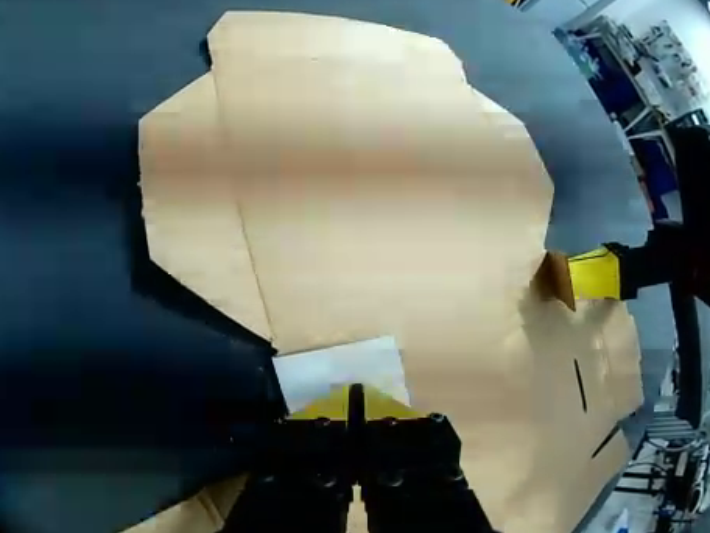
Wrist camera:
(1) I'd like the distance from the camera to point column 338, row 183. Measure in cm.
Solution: About 14.2 cm.
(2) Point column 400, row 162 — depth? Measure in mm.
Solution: Somewhere near 161 mm.
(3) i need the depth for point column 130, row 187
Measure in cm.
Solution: About 10.5 cm from the camera.
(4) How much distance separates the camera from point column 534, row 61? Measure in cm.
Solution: Depth: 32.2 cm.
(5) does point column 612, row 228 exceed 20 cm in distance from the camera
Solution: Yep.
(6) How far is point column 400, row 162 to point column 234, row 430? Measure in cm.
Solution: 14.3 cm or so.
